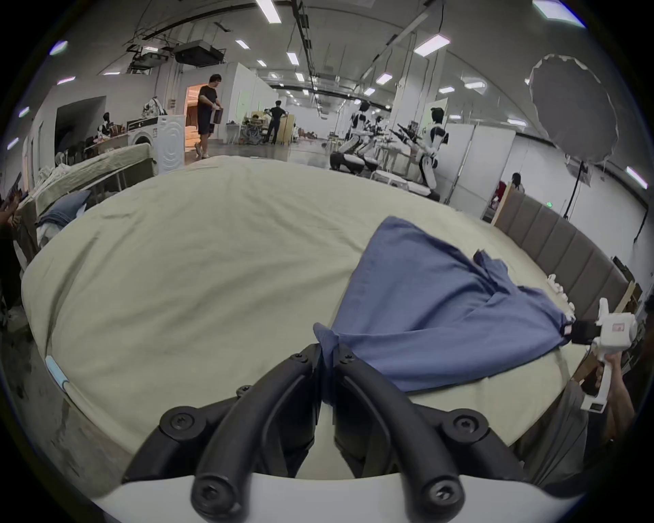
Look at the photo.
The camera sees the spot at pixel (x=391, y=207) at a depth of 596 millimetres.
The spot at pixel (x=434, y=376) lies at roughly 133 millimetres from the camera.
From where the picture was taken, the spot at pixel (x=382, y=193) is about 743 millimetres away.
